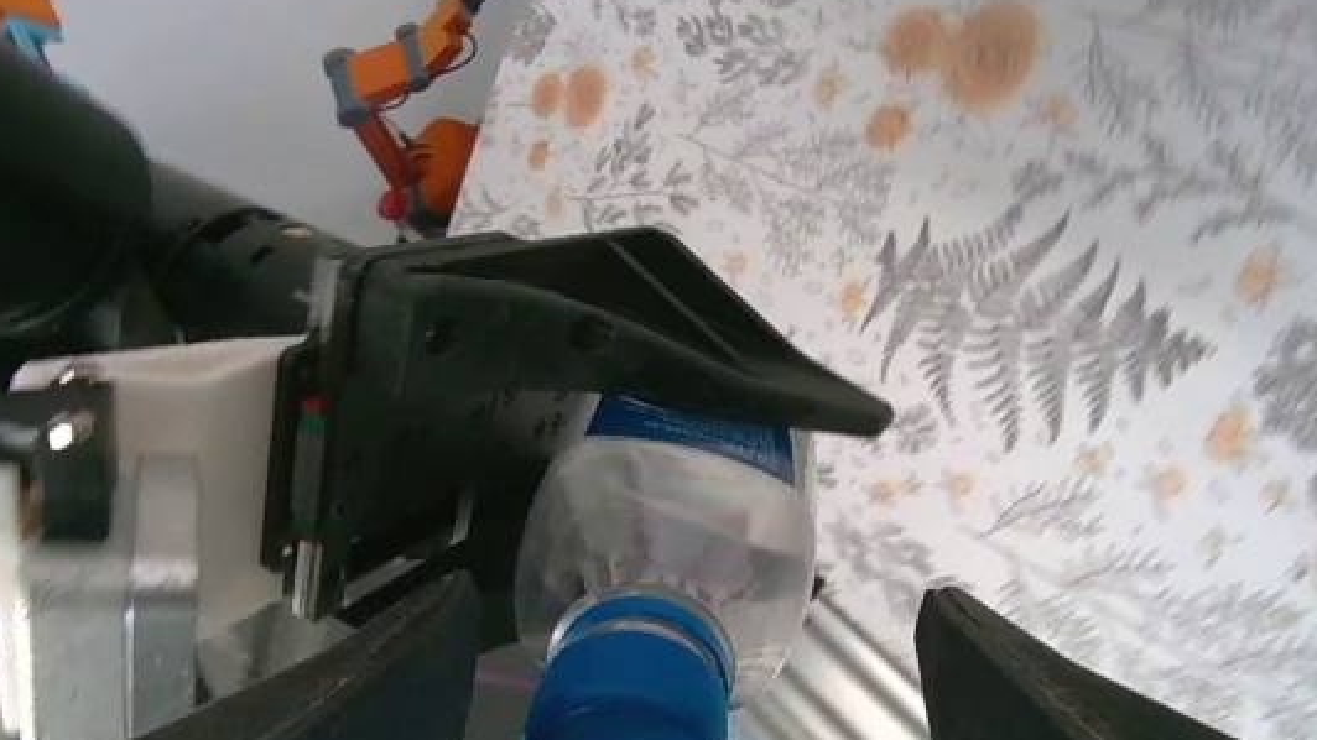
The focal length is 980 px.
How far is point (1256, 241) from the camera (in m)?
0.352
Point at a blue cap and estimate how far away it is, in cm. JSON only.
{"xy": [627, 736], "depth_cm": 13.7}
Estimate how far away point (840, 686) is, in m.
0.483
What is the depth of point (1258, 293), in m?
0.351
